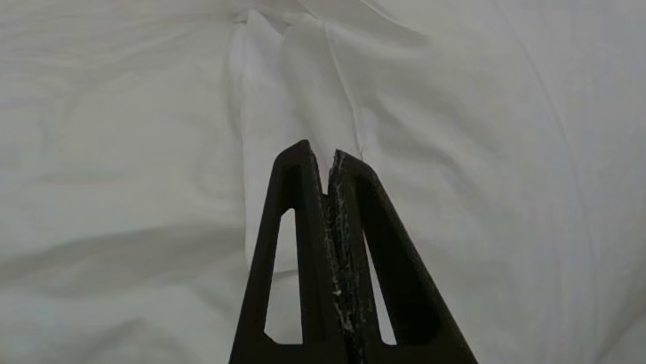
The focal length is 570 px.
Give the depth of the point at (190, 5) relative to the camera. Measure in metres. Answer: Approx. 0.57 metres.
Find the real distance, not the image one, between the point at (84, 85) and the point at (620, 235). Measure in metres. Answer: Approx. 0.36 metres.
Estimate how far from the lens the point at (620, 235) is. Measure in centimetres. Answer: Approx. 31 centimetres.
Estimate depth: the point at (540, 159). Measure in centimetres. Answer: Approx. 31 centimetres.
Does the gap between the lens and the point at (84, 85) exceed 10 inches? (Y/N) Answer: Y.
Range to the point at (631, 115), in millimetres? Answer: Approx. 332 millimetres.
